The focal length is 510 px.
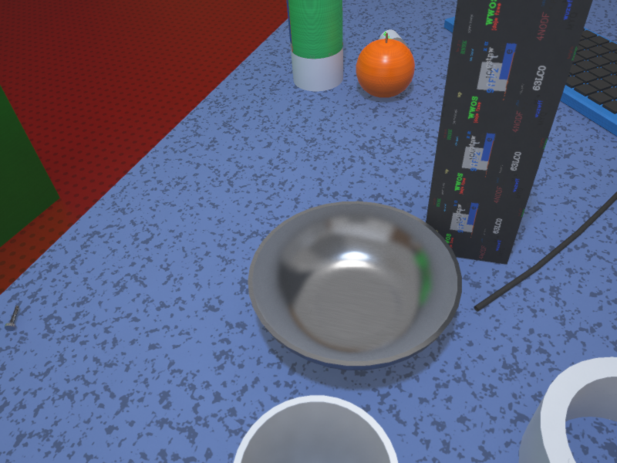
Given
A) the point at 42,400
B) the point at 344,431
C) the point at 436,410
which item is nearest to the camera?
the point at 344,431

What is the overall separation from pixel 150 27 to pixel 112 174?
110.3cm

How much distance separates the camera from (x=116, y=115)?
185.1 centimetres

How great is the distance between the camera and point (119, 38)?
7.585 feet

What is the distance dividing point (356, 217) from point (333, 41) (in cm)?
25.4

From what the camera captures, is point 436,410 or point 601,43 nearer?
point 436,410

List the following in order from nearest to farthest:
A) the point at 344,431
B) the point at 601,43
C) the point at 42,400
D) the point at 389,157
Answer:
1. the point at 344,431
2. the point at 42,400
3. the point at 389,157
4. the point at 601,43

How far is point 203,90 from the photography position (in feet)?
6.365

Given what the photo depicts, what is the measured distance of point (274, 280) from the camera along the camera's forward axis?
1.227 ft

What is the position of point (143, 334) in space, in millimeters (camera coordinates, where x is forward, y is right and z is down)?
(370, -119, 74)

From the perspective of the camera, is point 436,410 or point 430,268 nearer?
point 436,410

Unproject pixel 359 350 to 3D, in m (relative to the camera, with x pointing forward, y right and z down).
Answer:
(0.345, 0.034, 0.080)

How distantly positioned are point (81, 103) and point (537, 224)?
1.885 m

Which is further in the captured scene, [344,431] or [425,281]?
[425,281]

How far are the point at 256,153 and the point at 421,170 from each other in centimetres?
16.3

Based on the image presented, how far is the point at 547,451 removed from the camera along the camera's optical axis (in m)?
0.250

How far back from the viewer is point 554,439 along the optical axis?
254 mm

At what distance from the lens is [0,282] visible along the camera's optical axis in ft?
4.297

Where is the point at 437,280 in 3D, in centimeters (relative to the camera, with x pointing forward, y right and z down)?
(36.2, 9.1, 3.4)

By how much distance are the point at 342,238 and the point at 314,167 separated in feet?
0.379

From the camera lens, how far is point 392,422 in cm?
31.4

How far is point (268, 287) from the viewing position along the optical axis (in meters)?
0.365

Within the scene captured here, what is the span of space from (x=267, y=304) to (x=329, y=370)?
0.061m
